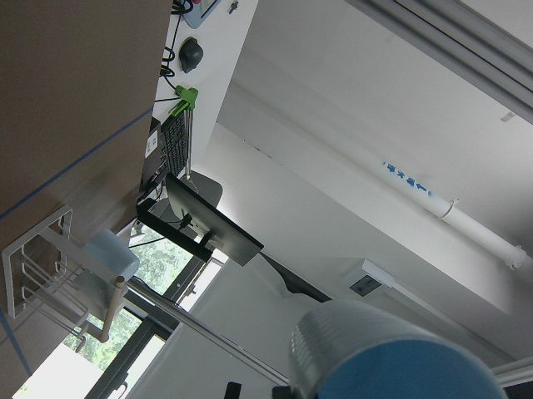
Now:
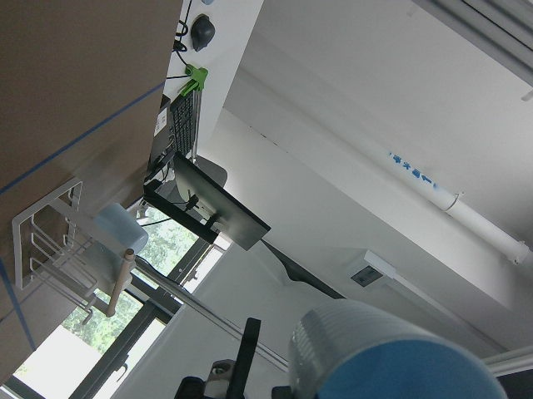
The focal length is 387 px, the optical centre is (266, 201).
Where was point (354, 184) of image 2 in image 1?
[349, 194]
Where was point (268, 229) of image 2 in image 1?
[261, 246]
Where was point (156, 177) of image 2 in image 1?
[149, 196]
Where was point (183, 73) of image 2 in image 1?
[173, 95]
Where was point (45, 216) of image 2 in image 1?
[36, 245]
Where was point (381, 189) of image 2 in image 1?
[377, 198]
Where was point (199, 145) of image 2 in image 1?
[193, 161]
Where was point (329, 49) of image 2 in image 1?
[320, 61]
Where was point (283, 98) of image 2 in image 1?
[276, 111]
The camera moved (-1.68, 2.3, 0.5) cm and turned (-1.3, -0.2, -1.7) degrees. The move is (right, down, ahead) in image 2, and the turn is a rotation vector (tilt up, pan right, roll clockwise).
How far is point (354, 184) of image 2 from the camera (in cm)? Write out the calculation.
Match in image 1: (349, 194)
Lens distortion: small
Without the rotation = (349, 194) rotated by (1.3, 0.2, 1.7) degrees = (351, 188)
Disparity in y = 188 - 184 = 4 px, too small to triangulate
Depth: about 245.4 cm
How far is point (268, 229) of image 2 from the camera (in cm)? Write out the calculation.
Match in image 1: (261, 246)
Lens distortion: small
Without the rotation = (261, 246) rotated by (1.3, 0.2, 1.7) degrees = (261, 237)
Disparity in y = 237 - 229 = 8 px, too small to triangulate
Depth: about 98.9 cm
